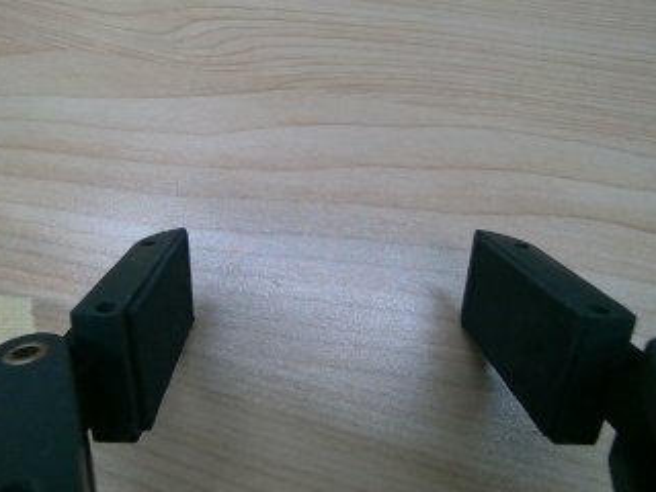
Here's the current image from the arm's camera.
**Okay, the spot at pixel (x=622, y=220) versus the spot at pixel (x=495, y=326): which one's closer to the camera? Answer in a sentence.**
I'd say the spot at pixel (x=495, y=326).

**The spot at pixel (x=439, y=212) and the spot at pixel (x=468, y=437): which of them is farther from the lens? Tell me briefly.**
the spot at pixel (x=439, y=212)

**Identify whichever of the spot at pixel (x=277, y=58) and the spot at pixel (x=226, y=224) lies farther from the camera. Answer in a sentence.**
The spot at pixel (x=277, y=58) is the more distant one.

**camera to the spot at pixel (x=228, y=150) distance pls
I need it in centimeters. Answer in a sentence.**
The camera is 12.6 cm from the spot at pixel (x=228, y=150).

**distance the spot at pixel (x=277, y=58) and the spot at pixel (x=495, y=326)
I need it in centimeters. Tell me briefly.**
approx 11.0 cm

**Estimate how far the spot at pixel (x=622, y=220) lies from the spot at pixel (x=226, y=224) in the physical scene. I need it in centimeters. Tell me briefly.**
About 10.5 cm, straight-line.

